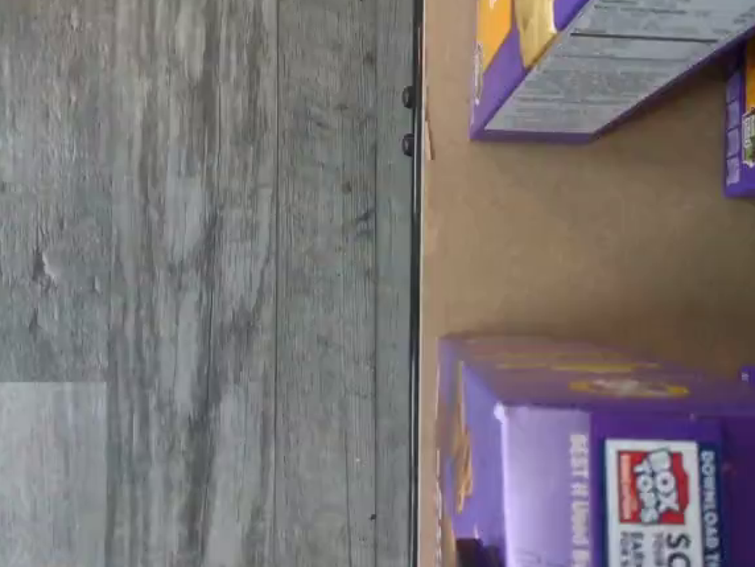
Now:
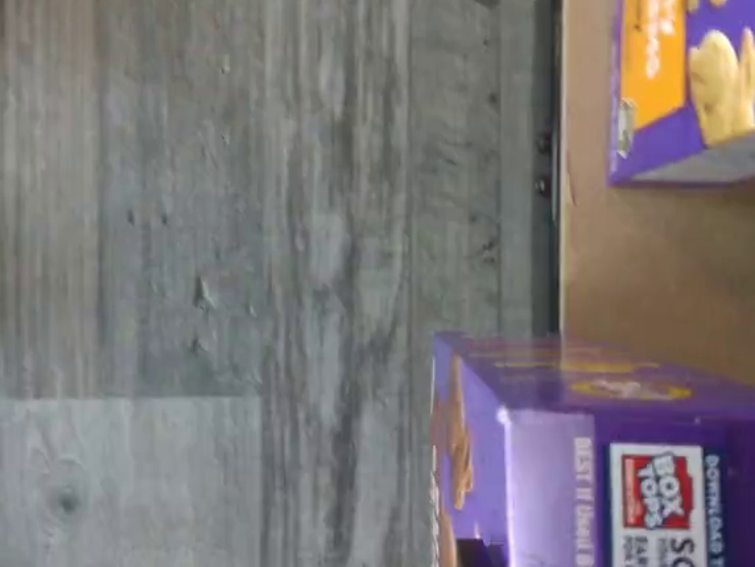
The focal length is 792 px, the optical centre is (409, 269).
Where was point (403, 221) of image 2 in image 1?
[269, 189]
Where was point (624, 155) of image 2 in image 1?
[478, 102]
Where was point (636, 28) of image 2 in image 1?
out of view
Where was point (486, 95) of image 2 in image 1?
[362, 55]
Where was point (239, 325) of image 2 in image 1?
[84, 302]
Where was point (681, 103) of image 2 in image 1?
[509, 26]
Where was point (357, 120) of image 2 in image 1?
[218, 80]
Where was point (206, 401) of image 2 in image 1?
[45, 386]
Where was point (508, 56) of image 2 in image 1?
[385, 13]
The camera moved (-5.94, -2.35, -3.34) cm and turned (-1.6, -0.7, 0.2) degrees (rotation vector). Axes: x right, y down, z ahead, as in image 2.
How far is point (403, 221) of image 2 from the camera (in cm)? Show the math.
Same point in image 1: (269, 189)
Lens distortion: small
Without the rotation = (269, 189) rotated by (1.6, 0.7, -0.2) degrees = (278, 167)
Parallax in x = 278 - 403 = -125 px
Pixels from centre = 278 - 409 = -131 px
Depth = (focal length * move right - pixels from centre * move ahead) / parallax = (792 * (-5.94) - (-131) * (-3.34)) / (-125) = (-4704.48 - 437.54) / (-125) = -5142.02 / (-125) = 41.1 cm
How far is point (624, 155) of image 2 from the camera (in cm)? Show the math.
Same point in image 1: (478, 102)
Lens distortion: small
Without the rotation = (478, 102) rotated by (1.6, 0.7, -0.2) degrees = (488, 78)
Parallax in x = 488 - 624 = -136 px
Pixels from centre = 488 - 409 = 79 px
Depth = (focal length * move right - pixels from centre * move ahead) / parallax = (792 * (-5.94) - 79 * (-3.34)) / (-136) = (-4704.48 - (-263.86)) / (-136) = -4440.62 / (-136) = 32.7 cm
